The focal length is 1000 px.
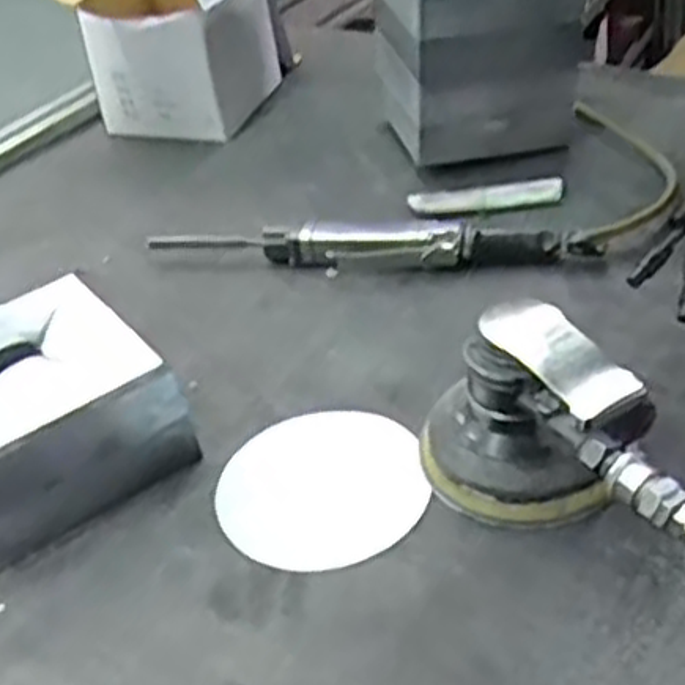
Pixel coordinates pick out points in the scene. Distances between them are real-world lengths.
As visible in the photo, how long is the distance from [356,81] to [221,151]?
0.18 metres

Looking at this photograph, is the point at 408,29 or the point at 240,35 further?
the point at 240,35

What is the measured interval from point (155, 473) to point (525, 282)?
276mm

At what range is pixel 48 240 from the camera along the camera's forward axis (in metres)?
0.78

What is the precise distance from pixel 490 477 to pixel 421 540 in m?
0.05

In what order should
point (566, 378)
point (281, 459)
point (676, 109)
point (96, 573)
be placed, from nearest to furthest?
point (566, 378)
point (96, 573)
point (281, 459)
point (676, 109)

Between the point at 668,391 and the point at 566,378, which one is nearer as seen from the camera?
the point at 566,378

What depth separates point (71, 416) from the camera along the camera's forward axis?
0.52m

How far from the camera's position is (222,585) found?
1.642 feet

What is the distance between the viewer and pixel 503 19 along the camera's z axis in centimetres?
75.9

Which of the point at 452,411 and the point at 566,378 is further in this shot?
the point at 452,411

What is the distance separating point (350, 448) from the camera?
1.869ft

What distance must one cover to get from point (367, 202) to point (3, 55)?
57.6 cm

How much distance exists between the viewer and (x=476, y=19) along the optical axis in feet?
2.50

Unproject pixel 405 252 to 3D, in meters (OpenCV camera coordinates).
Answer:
(0.045, -0.063, 0.704)

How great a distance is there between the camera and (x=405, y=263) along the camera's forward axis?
707mm

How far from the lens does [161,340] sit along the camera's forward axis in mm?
677

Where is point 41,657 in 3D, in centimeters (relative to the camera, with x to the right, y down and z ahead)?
(-14.3, 15.0, 47.9)

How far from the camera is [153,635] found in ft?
1.57

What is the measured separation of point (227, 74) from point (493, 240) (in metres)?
0.34

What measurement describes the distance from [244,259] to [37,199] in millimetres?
200

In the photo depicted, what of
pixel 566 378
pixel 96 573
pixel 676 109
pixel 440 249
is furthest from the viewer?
pixel 676 109

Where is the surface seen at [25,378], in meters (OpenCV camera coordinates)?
(-0.173, 0.020, 0.552)
